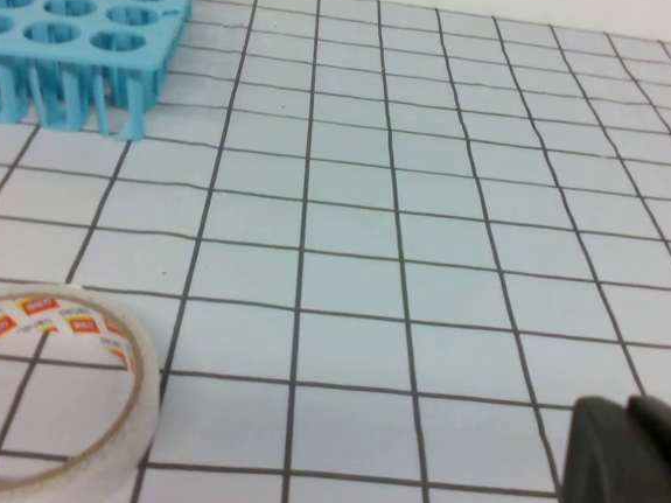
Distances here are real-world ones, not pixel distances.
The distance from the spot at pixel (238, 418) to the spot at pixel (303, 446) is 1in.
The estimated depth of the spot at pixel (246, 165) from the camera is 17in.
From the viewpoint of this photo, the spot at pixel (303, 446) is 11in away.
